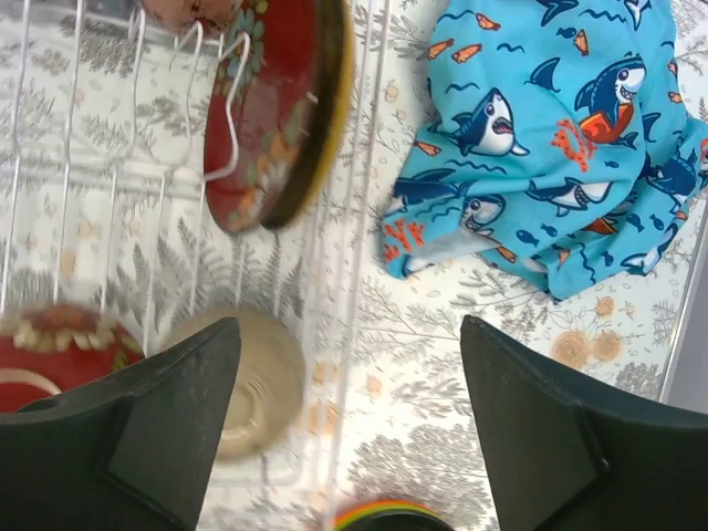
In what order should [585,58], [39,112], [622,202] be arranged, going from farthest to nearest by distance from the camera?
1. [622,202]
2. [585,58]
3. [39,112]

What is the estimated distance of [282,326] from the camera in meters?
0.316

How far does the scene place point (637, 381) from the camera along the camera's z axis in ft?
1.401

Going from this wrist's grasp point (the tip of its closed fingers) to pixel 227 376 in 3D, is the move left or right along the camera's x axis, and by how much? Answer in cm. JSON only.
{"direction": "left", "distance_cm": 3.8}

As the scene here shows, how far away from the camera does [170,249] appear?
0.329 m

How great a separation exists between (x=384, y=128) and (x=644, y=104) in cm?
23.5

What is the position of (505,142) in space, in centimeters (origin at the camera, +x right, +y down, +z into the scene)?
(11.2, -9.5, 32.1)

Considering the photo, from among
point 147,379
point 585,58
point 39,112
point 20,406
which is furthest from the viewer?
point 585,58

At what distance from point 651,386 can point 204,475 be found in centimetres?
46.6

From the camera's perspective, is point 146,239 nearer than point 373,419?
Yes

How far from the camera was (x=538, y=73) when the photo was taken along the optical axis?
338mm

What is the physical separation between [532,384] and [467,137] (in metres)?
0.273

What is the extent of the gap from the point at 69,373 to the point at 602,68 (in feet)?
1.438

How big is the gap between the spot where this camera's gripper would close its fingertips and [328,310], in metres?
0.210

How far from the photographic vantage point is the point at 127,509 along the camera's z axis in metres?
0.078

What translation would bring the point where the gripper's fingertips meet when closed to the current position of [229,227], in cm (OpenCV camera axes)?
(-7.6, -4.6, 12.1)

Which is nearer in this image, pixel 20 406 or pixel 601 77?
pixel 20 406

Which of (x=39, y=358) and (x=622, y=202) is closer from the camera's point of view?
(x=39, y=358)

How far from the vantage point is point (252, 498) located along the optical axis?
0.353m

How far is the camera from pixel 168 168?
326mm

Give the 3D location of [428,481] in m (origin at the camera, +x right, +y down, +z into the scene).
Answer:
(0.066, 0.189, 0.385)

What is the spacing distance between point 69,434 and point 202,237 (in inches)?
11.28

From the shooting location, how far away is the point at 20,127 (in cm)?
30.3

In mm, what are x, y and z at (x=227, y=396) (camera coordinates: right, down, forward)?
(-40, 40, 136)

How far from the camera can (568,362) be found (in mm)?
409

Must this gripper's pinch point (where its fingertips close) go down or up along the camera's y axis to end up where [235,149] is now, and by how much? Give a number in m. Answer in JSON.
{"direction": "up", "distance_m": 0.090}

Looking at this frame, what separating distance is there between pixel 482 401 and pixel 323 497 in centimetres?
29.1
